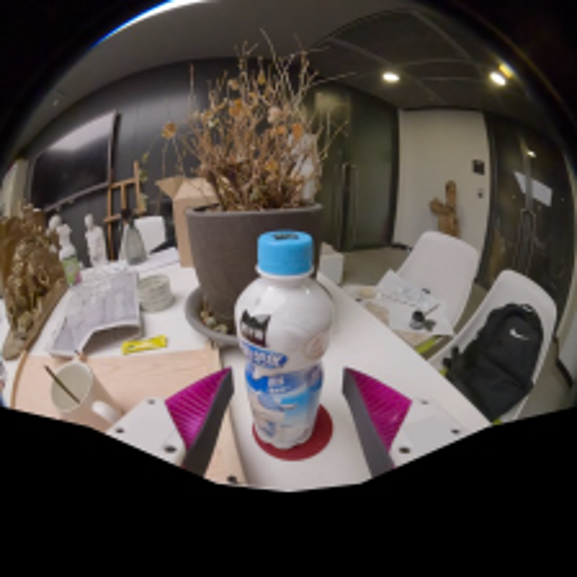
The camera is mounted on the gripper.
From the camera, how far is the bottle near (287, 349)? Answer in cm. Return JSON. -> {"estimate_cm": 11.9}
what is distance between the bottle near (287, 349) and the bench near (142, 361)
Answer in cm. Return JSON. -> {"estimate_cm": 29.5}
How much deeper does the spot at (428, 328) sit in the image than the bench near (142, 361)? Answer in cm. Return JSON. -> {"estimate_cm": 49.7}
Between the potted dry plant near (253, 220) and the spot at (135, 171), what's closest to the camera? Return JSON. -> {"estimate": "potted dry plant near (253, 220)"}
